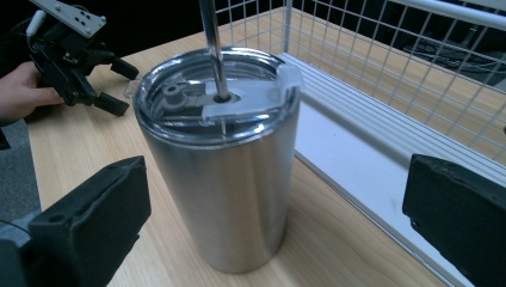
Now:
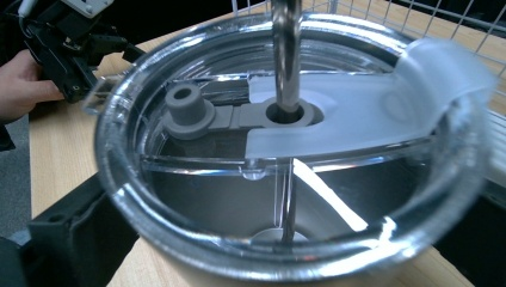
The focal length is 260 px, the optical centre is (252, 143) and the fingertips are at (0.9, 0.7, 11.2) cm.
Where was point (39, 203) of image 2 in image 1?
[45, 187]
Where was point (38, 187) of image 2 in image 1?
[42, 174]
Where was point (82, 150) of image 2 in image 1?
[78, 145]
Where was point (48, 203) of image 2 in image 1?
[52, 187]
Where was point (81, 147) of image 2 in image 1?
[77, 143]
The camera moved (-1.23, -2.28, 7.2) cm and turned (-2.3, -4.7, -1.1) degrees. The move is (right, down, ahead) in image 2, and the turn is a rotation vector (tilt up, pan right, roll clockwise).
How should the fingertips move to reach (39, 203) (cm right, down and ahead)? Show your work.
Match in image 1: (45, 187)
Lens distortion: small
Corrected for the turn = (45, 187) rotated by (2.3, 4.7, 1.1) degrees = (78, 171)
Disparity in x = 78 - 39 = 39 px
Pixels from centre = 78 - 252 = -174 px
Depth = (focal length * move right - pixels from centre * move ahead) / disparity = (260 * (-1.23) - (-174) * 7.2) / 39 = (-319.8 - (-1252.8)) / 39 = 933 / 39 = 23.9 cm
Right of the camera ≈ -19.8 cm
Down from the camera ≈ 5.6 cm
Offset = (right, down, depth) - fingertips = (-19.8, 5.6, 23.9) - (0.9, 0.7, 11.2) = (-20.7, 4.9, 12.7) cm
Between the fingers? no
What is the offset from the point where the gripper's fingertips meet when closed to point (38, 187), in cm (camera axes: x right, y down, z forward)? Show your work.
Match in image 1: (42, 174)
Lens distortion: small
Corrected for the turn = (42, 174) rotated by (2.3, 4.7, 1.1) degrees = (75, 158)
Disparity in x = 75 - 38 = 37 px
Pixels from centre = 75 - 252 = -177 px
Depth = (focal length * move right - pixels from centre * move ahead) / disparity = (260 * (-1.23) - (-177) * 7.2) / 37 = (-319.8 - (-1274.4)) / 37 = 954.6 / 37 = 25.8 cm
Right of the camera ≈ -21.4 cm
Down from the camera ≈ 4.4 cm
Offset = (right, down, depth) - fingertips = (-21.4, 4.4, 25.8) - (0.9, 0.7, 11.2) = (-22.3, 3.7, 14.6) cm
Between the fingers? no
